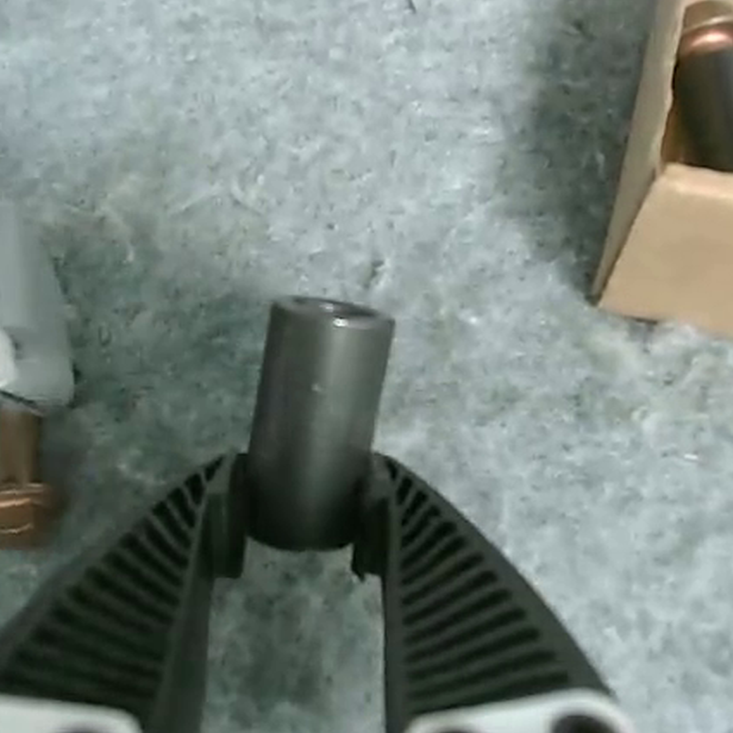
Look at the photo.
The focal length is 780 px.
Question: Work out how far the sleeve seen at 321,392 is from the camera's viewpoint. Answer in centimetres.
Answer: About 12.2 cm

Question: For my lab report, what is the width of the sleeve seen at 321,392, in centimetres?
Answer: About 2.0 cm

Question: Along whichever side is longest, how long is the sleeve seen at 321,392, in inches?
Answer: About 1.6 in

